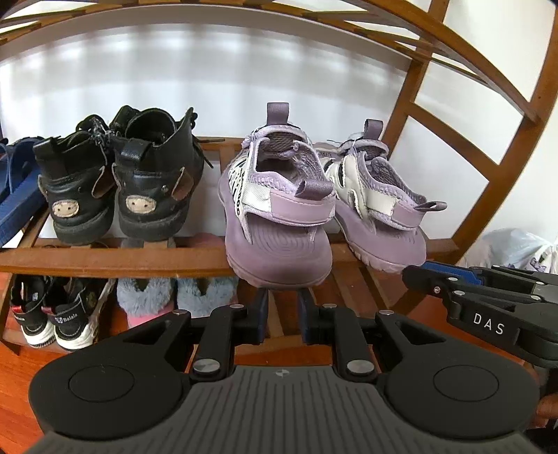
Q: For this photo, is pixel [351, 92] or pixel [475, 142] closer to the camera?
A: pixel [351, 92]
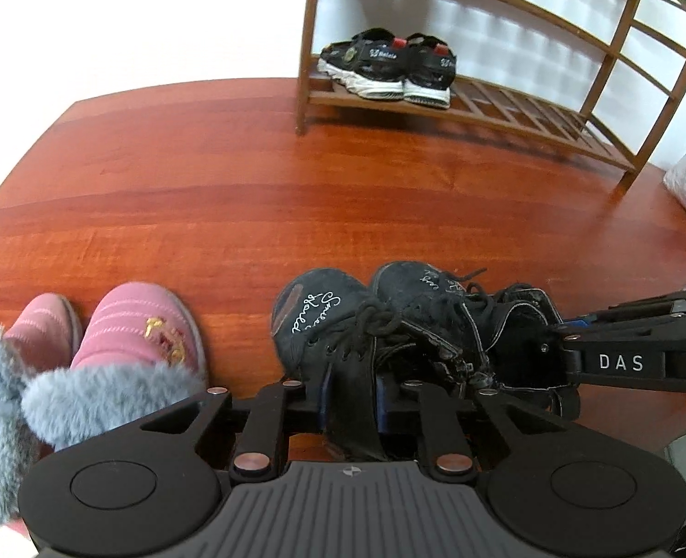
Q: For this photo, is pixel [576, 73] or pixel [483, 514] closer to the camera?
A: pixel [483, 514]
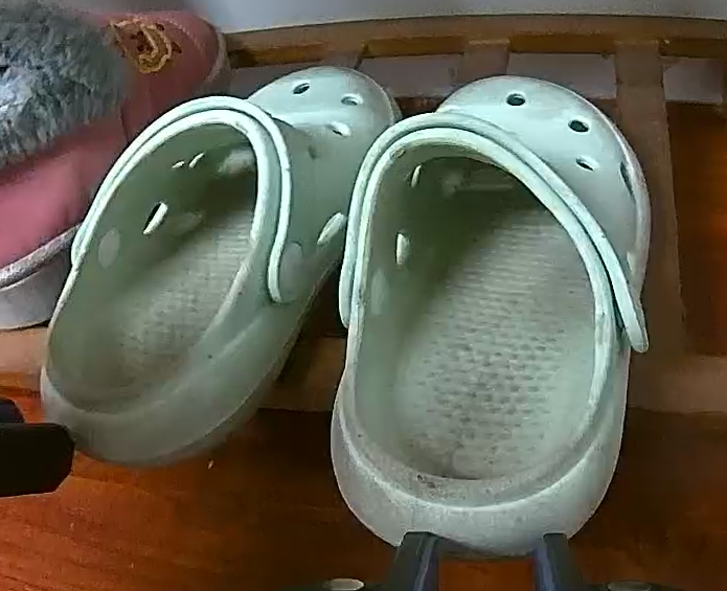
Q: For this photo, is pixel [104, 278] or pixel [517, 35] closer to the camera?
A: pixel [104, 278]
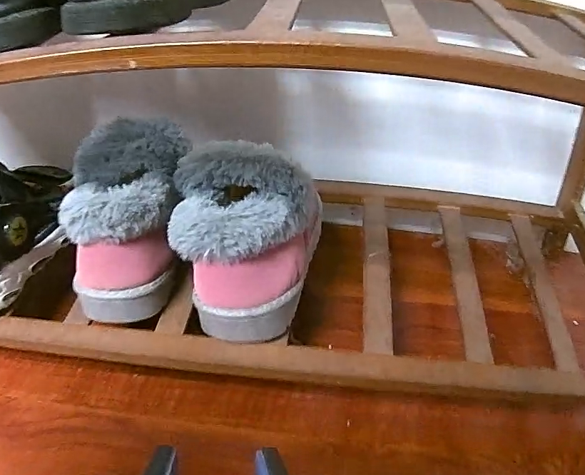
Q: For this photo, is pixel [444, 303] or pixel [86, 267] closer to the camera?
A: pixel [86, 267]
